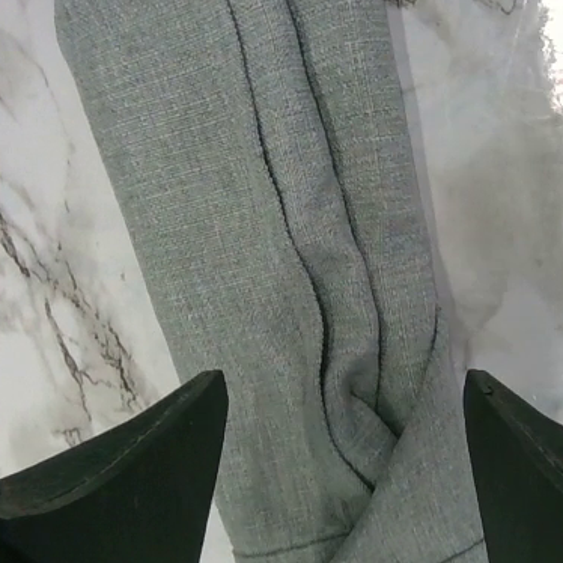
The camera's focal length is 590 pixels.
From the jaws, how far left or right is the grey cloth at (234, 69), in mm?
29 left

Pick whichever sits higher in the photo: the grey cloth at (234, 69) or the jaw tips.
the grey cloth at (234, 69)

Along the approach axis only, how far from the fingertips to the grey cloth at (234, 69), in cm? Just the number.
6.9

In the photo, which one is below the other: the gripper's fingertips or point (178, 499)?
point (178, 499)

